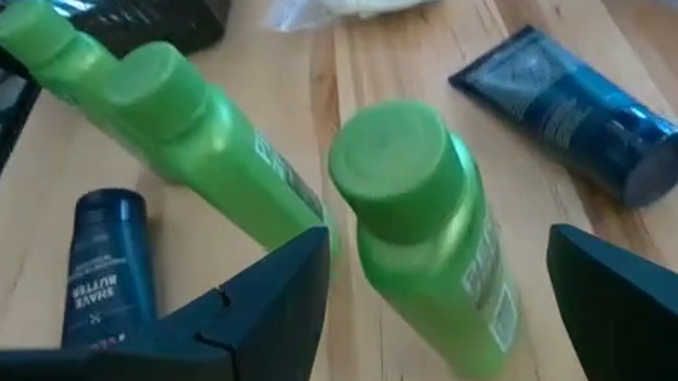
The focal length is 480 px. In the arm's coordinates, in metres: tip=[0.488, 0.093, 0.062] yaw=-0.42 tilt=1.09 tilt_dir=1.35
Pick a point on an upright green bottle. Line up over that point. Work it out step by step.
Upright green bottle: at (429, 241)
Spot straight below the gripper: (448, 241)
Gap right in the picture ≈ 0.001 m
Gap up in the picture ≈ -0.012 m
Picture right, in the arm's axes = (cos(yaw), sin(yaw)) = (cos(-0.42), sin(-0.42)) = (0.913, -0.408)
Picture up, in the arm's axes = (-sin(yaw), cos(yaw)) = (0.408, 0.913)
Move = gap right × picture right + gap up × picture up = 0.001 × (0.913, -0.408) + (-0.012) × (0.408, 0.913) = (-0.004, -0.011) m
Goal = tip + move = (0.488, 0.093) + (-0.004, -0.011) = (0.484, 0.082) m
Distance to move = √((-0.004)² + (-0.011)²) = 0.012 m
Lined up before the move (within 0.02 m)? 0.012 < 0.02, so yes
